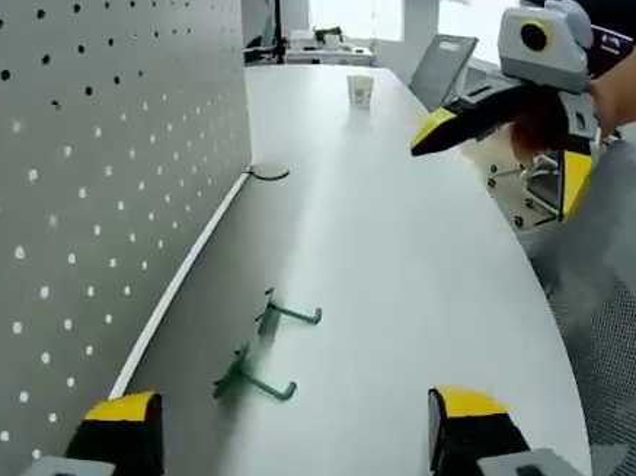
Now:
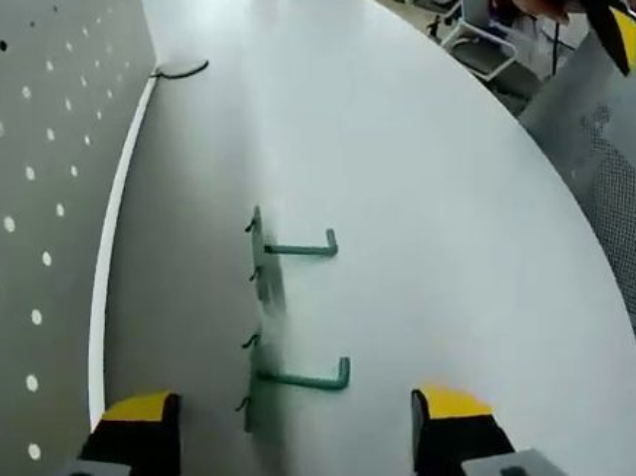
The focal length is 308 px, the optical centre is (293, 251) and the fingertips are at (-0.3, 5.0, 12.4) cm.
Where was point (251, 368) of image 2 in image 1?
[235, 367]
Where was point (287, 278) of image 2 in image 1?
[280, 327]
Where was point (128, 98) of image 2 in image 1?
[222, 187]
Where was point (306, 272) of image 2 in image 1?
[293, 327]
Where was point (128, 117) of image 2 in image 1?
[214, 204]
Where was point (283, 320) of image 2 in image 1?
[267, 349]
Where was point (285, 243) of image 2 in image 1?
[287, 308]
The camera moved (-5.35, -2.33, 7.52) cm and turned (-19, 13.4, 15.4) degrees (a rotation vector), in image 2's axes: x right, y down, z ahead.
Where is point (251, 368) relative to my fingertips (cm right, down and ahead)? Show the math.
Same point in image 1: (235, 367)
Lens distortion: too large to triangulate
Depth by eye ~ 12.7 cm
Right of the camera ~ -1.8 cm
Down from the camera ~ 5.1 cm
From the fingertips = (right, down, depth) - fingertips = (-1.8, 5.1, 12.7) - (-0.3, 5.0, 12.4) = (-1.5, 0.1, 0.3) cm
Between the fingers? yes
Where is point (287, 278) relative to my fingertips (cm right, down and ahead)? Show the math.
Same point in image 1: (280, 327)
Lens distortion: small
Without the rotation = (280, 327) rotated by (19, -13.4, -15.4) degrees = (215, 235)
Shift in x = 215 - 287 = -72 px
Pixels from centre = 215 - 293 = -78 px
Depth = (focal length * move right - pixels from centre * move ahead) / shift = (308 * (-5.35) - (-78) * 7.52) / (-72) = (-1647.8 - (-586.56)) / (-72) = -1061.24 / (-72) = 14.7 cm
Right of the camera = (x - centre x) * depth / focal length = (287 - 293) * 14.7 / 308 = -0.3 cm
Down from the camera = (y - centre y) * depth / focal length = (278 - 251) * 14.7 / 308 = 1.3 cm
From the fingertips = (right, down, depth) - fingertips = (-0.3, 1.3, 14.7) - (-0.3, 5.0, 12.4) = (0.0, -3.7, 2.3) cm
Between the fingers? no
